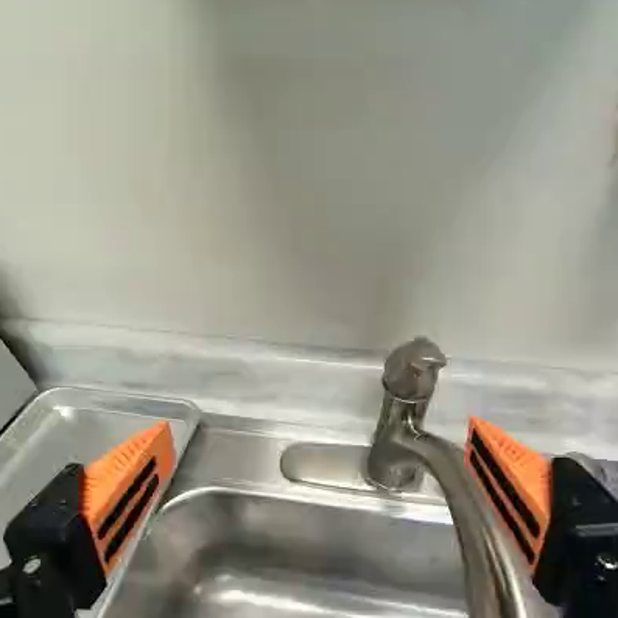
The faucet handle @ [414, 363] less wide than 3.9 in?
Answer:
yep
What depth does the camera see the faucet handle @ [414, 363] at? No need to be exact.
Answer:
12 in
Find the distance between the metal tray @ [69, 425] and the faucet handle @ [414, 363]. No need to be exact.
Answer:
19 in
